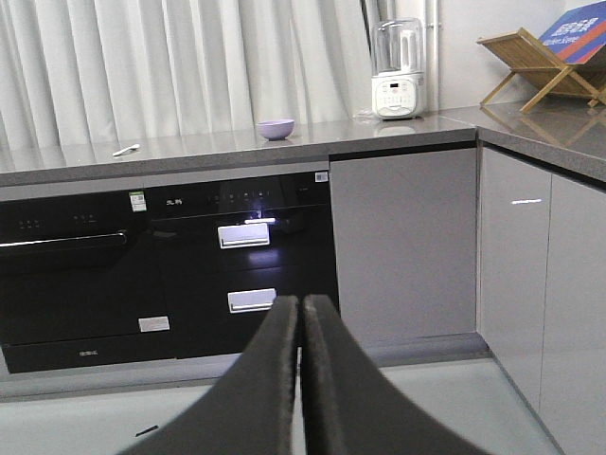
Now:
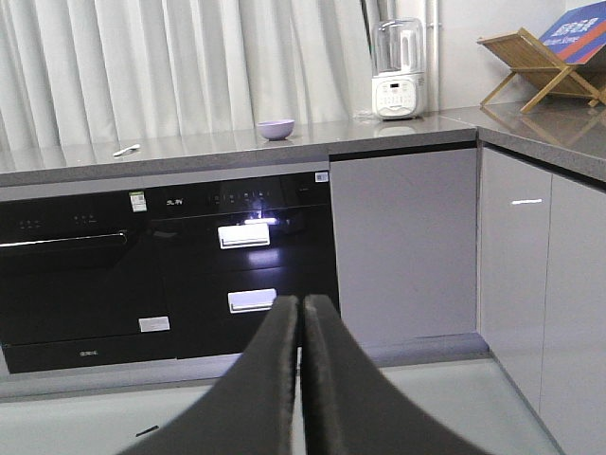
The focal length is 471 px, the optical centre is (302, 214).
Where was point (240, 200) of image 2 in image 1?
[239, 200]
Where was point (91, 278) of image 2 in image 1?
[91, 278]
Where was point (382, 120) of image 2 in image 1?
[381, 120]
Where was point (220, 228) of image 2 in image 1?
[219, 228]
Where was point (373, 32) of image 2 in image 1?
[373, 32]
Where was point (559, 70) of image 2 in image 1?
[558, 70]
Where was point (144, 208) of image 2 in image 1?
[144, 207]
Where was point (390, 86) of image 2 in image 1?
[390, 86]
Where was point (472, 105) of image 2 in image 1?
[472, 105]
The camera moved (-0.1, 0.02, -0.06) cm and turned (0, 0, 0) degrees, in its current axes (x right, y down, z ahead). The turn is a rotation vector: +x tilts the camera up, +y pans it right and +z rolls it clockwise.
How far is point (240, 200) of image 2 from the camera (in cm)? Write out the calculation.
In image 1: (239, 200)
Lens distortion: small
Corrected for the turn = (239, 200) rotated by (0, 0, 0) degrees = (239, 200)
Disparity in x = 239 - 240 = -1 px, too small to triangulate
Depth: about 144.4 cm
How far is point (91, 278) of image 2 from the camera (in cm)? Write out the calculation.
In image 1: (91, 278)
Lens distortion: small
Corrected for the turn = (91, 278) rotated by (0, 0, 0) degrees = (91, 278)
Disparity in x = 91 - 91 = 0 px, too small to triangulate
Depth: about 153.6 cm
